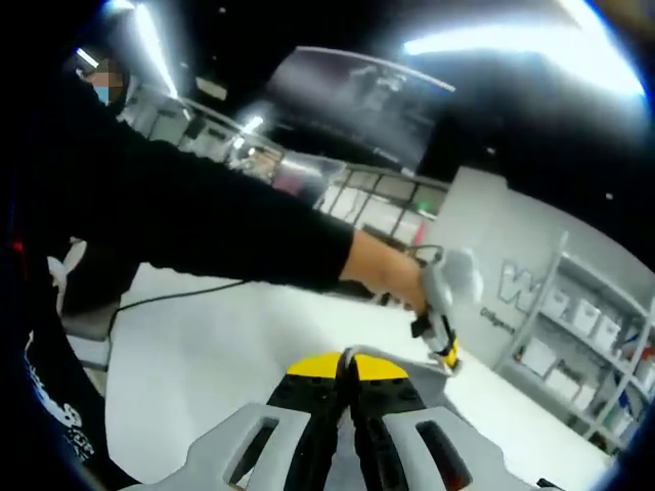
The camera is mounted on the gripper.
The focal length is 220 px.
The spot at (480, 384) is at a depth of 0.543 m.
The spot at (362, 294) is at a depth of 2.708 m.
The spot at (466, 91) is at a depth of 1.508 m.
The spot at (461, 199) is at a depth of 2.579 m.
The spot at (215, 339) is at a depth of 0.265 m.
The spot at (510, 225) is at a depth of 2.104 m.
